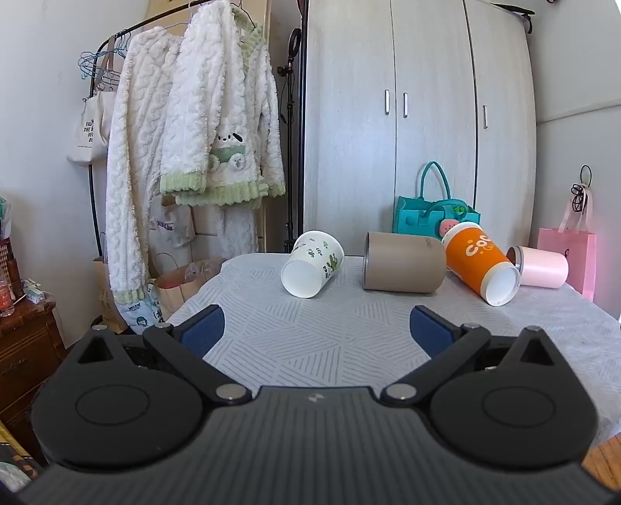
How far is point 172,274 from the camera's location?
1062 mm

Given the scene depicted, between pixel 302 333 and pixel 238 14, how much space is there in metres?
0.927

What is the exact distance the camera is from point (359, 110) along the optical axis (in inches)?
38.87

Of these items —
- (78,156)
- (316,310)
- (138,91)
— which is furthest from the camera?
(78,156)

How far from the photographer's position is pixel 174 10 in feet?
2.436

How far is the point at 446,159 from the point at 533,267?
30.22 inches

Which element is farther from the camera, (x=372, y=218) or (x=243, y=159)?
(x=372, y=218)

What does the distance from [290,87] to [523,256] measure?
120.9 cm

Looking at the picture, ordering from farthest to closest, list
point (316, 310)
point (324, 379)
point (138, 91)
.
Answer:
point (138, 91) → point (316, 310) → point (324, 379)

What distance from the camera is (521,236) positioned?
1069 mm

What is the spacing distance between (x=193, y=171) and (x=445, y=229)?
74.3cm

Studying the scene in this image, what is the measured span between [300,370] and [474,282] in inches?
10.29

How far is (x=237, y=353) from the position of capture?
232mm

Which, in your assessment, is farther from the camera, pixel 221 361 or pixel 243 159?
pixel 243 159

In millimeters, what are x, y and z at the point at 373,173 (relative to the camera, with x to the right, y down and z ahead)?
(220, -247, 1040)

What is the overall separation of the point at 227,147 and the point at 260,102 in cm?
27.9

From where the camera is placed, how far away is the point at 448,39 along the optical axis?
2.896ft

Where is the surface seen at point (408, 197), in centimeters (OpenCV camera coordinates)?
(35.9, -16.3, 105.1)

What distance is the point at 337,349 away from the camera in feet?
0.807

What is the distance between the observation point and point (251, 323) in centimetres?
28.4

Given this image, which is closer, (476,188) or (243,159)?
(243,159)

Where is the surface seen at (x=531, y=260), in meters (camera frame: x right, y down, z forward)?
(0.340, 0.032, 0.356)

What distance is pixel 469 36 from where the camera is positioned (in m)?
0.868
